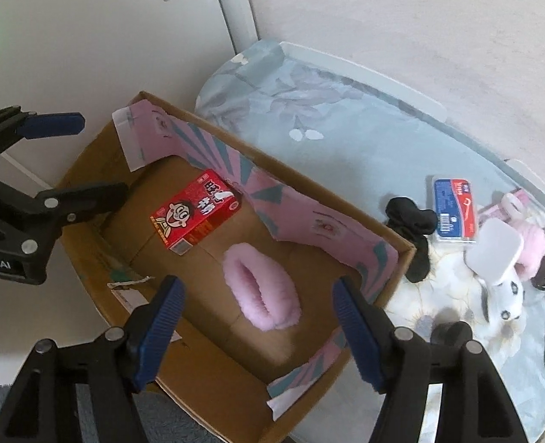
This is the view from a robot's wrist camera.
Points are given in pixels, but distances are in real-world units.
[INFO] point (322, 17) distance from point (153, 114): 9.5 inches
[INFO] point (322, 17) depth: 10.2 inches
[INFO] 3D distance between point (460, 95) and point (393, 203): 6.5 inches
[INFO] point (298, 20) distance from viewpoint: 11.1 inches
